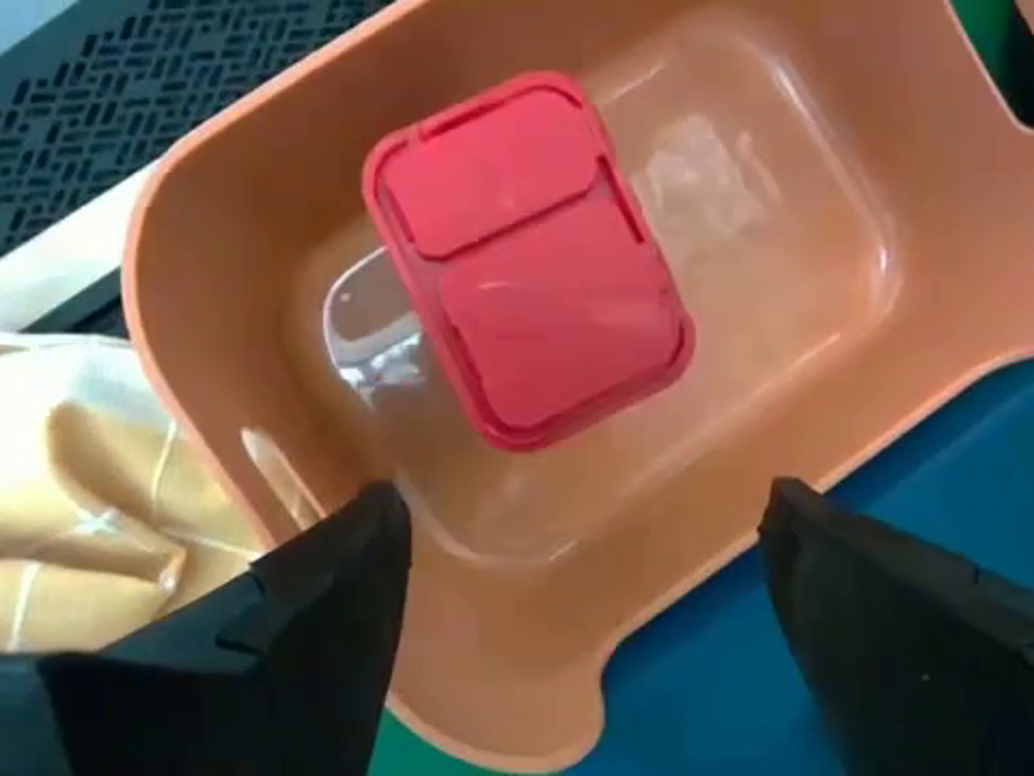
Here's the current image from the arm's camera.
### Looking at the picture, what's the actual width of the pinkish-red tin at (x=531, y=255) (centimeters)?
4

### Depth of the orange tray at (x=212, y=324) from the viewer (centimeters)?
14

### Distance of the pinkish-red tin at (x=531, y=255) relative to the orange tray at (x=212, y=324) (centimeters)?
6

